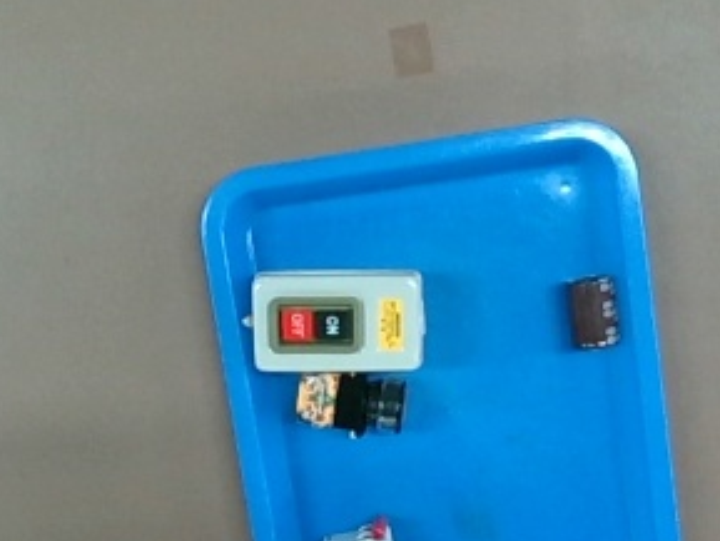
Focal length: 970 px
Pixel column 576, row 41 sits 60.1 centimetres from the camera.
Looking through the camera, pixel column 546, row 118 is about 60.5 centimetres away.
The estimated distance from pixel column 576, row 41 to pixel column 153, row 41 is 26.0 centimetres.
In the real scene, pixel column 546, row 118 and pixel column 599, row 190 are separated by 5.5 centimetres, point to point.
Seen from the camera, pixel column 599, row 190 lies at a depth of 59.5 centimetres.
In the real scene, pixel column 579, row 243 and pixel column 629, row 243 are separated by 3.5 centimetres, point to point.
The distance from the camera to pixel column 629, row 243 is 57.9 centimetres.
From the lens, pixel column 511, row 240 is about 60.8 centimetres away.
